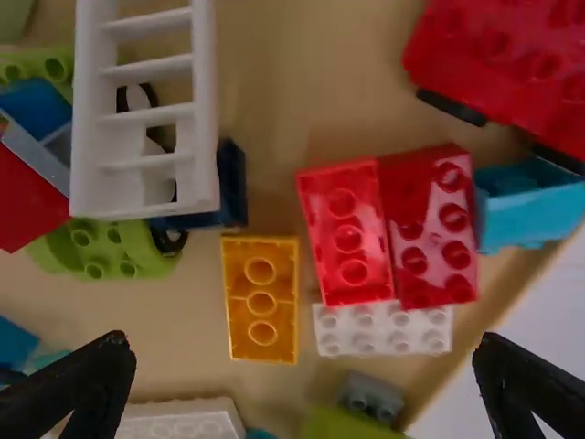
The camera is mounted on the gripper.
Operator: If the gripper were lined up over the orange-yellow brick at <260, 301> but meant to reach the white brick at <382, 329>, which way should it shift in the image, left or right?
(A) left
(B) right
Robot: (B)
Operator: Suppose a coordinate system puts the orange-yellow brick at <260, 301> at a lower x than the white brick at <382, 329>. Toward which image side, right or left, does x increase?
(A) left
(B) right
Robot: (B)
